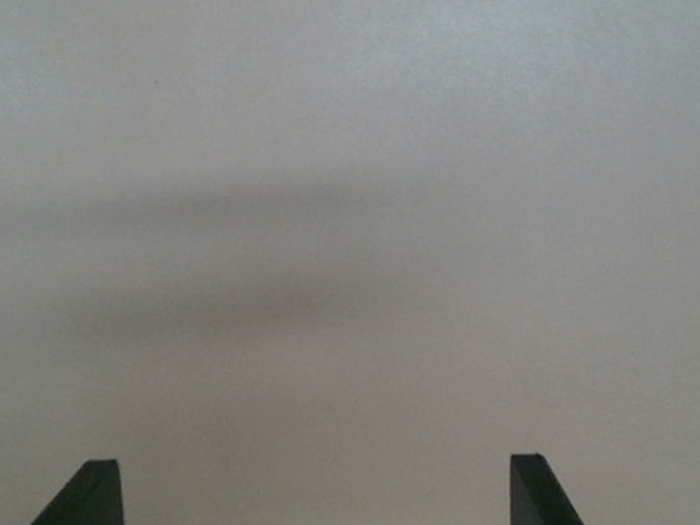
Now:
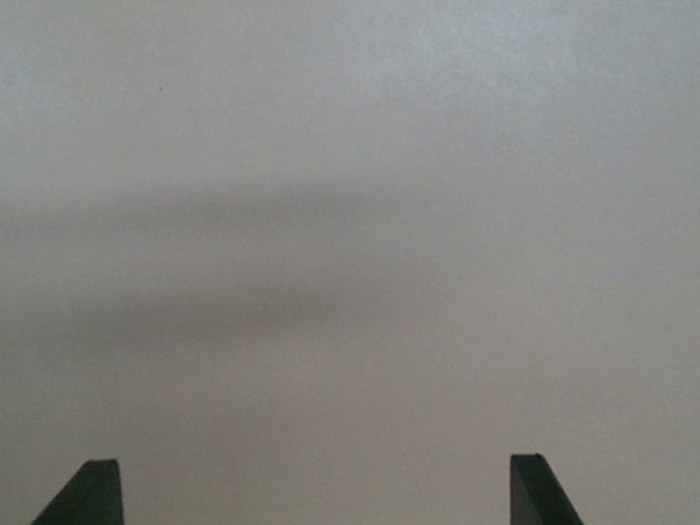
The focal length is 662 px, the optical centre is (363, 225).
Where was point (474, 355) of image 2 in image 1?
[473, 350]
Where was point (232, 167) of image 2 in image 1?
[229, 161]
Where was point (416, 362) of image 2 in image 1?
[415, 357]
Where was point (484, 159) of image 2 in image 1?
[483, 152]
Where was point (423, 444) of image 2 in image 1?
[422, 439]
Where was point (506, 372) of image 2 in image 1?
[506, 367]
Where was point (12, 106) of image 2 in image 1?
[7, 100]
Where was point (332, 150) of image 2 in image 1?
[330, 144]
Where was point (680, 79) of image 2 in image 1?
[681, 70]
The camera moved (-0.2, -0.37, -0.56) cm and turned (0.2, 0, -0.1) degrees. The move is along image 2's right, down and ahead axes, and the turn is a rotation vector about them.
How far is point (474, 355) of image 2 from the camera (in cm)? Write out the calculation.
In image 1: (473, 350)
Lens distortion: small
Without the rotation = (473, 350) rotated by (-0.2, 0, 0.1) degrees = (473, 353)
Shift in y = 353 − 355 = -2 px, too small to triangulate
Estimated depth ≈ 63.2 cm
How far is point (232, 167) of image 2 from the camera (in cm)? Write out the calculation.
In image 1: (229, 161)
Lens distortion: small
Without the rotation = (229, 161) rotated by (-0.2, 0, 0.1) degrees = (229, 163)
Shift in y = 163 − 167 = -4 px, too small to triangulate
Estimated depth ≈ 60.4 cm
